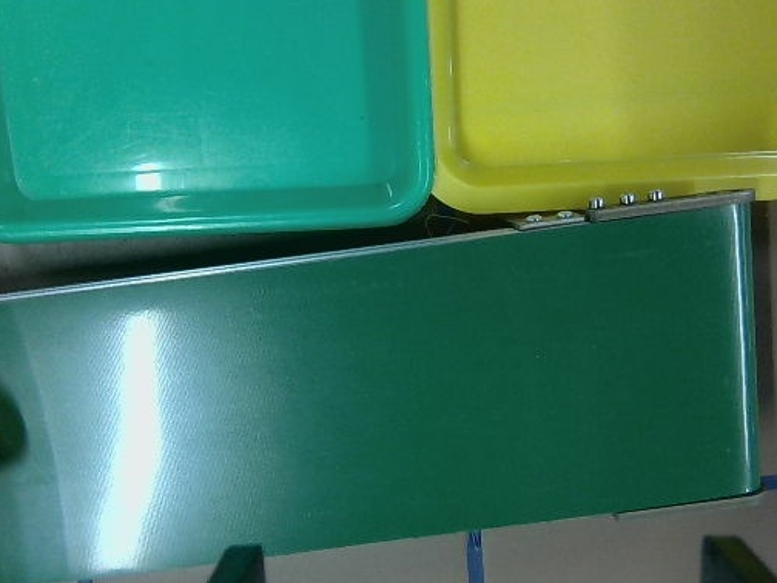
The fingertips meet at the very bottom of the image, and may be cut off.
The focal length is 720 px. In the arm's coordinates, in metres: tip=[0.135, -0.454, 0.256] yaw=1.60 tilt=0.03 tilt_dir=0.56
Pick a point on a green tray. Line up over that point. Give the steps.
Green tray: pixel (150, 79)
Where the gripper would land: (443, 361)
Offset right in the picture ~ -0.152 m
Offset up in the picture ~ 0.146 m
Picture right, in the arm's axes = (cos(yaw), sin(yaw)) = (cos(1.60), sin(1.60)) = (-0.029, 1.000)
Picture up, in the arm's axes = (-sin(yaw), cos(yaw)) = (-1.000, -0.029)
Move = offset right * picture right + offset up * picture up = -0.152 * (-0.029, 1.000) + 0.146 * (-1.000, -0.029) = (-0.142, -0.156) m
Target = tip + move = (0.135, -0.454) + (-0.142, -0.156) = (-0.007, -0.610) m
Length of the move = sqrt((-0.142)**2 + (-0.156)**2) = 0.211 m
Lined up already (within 0.02 m)? 0.211 >= 0.02, so no
